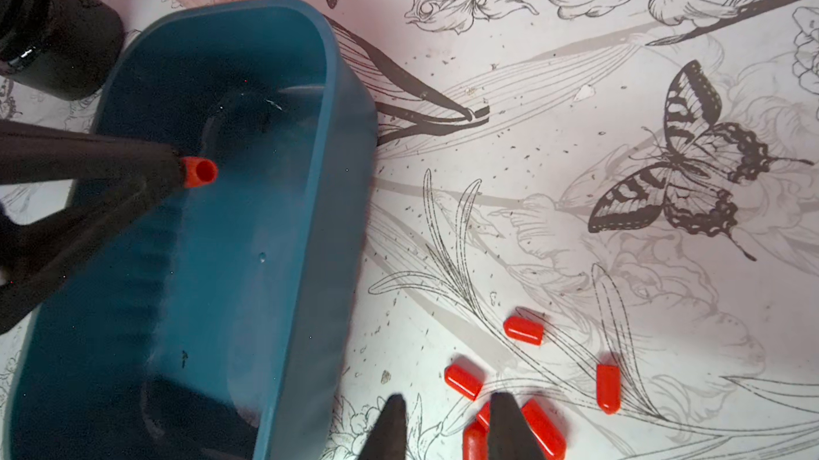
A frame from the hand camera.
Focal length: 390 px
How far ahead, along the approach direction, is the glossy black vase from the gripper fingers? Answer in cm. Number only.
25.7
How far apart sideways are the gripper tips and the glossy black vase, and in what direction? Answer in cm. Number only. Positive means right.
-31.3
